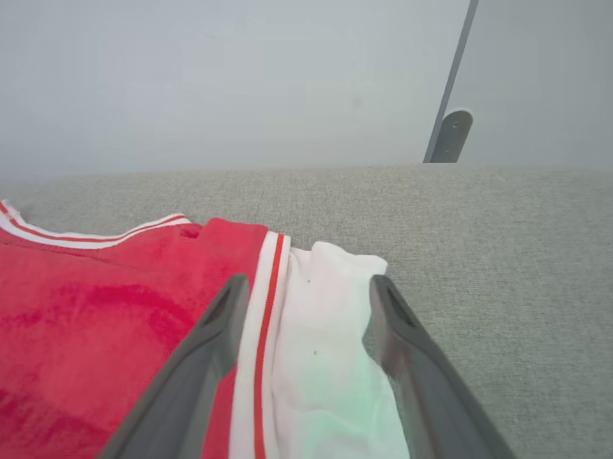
Tell me the distance from the viewpoint to the spot at pixel (x=74, y=321). Reply in plain English.
Answer: Approximately 15.7 centimetres.
Tell me the distance from the viewpoint to the spot at pixel (x=437, y=95). Reply in plain English.
Answer: Approximately 36.9 centimetres.
Tell me the distance from the viewpoint to the spot at pixel (x=535, y=371). Reply in plain English.
Answer: Approximately 15.2 centimetres.
Tell me the distance from the viewpoint to the spot at pixel (x=72, y=373). Reply in plain English.
Answer: Approximately 14.0 centimetres.
Tell me the distance from the viewpoint to the spot at pixel (x=289, y=199). Reply in plain English.
Answer: Approximately 23.4 centimetres.
Tell me the distance from the viewpoint to the spot at pixel (x=409, y=55). Reply in plain English.
Answer: Approximately 33.2 centimetres.
If I'm looking through this camera, how far away is the spot at pixel (x=265, y=346)? Reply in plain English.
Answer: Close to 14.4 centimetres.
